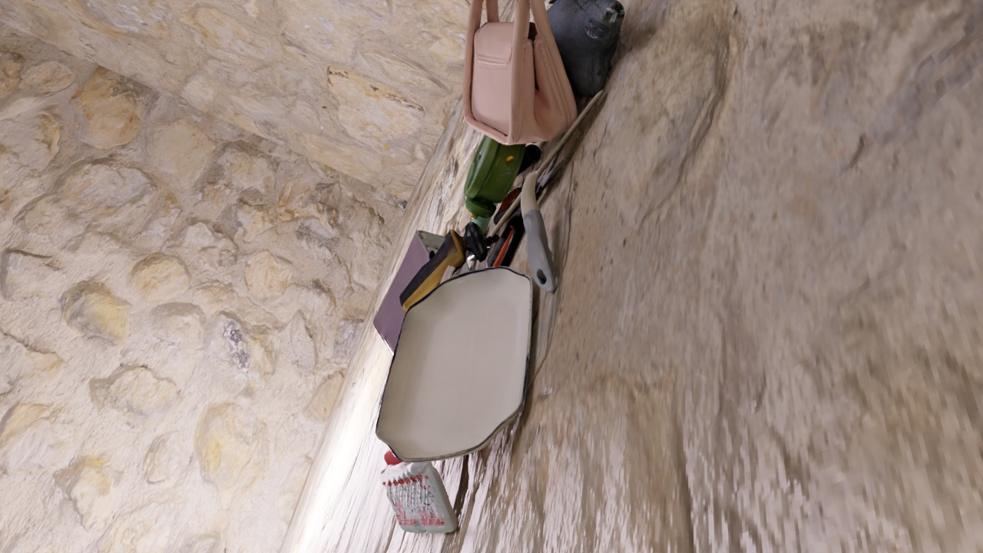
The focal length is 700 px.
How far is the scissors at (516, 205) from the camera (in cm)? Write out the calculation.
Opposite edges: (570, 128), (492, 267)
Actual size across the line of sight: about 21.6 cm
Size in the image = sqrt((570 - 492)^2 + (267 - 128)^2) = 159 px
Depth = focal length * actual size / size in the image = 700 * 21.6 / 159 = 95.1 cm
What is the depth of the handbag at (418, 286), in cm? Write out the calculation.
Opposite edges: (456, 231), (376, 329)
Actual size across the line of sight: about 21.0 cm
Size in the image = sqrt((456 - 376)^2 + (329 - 231)^2) = 127 px
Depth = focal length * actual size / size in the image = 700 * 21.0 / 127 = 115.7 cm
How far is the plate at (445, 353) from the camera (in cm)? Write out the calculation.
Opposite edges: (455, 276), (455, 457)
Actual size across the line of sight: about 18.9 cm
Size in the image = 457 - 276 = 181 px
Depth = focal length * actual size / size in the image = 700 * 18.9 / 181 = 73.1 cm
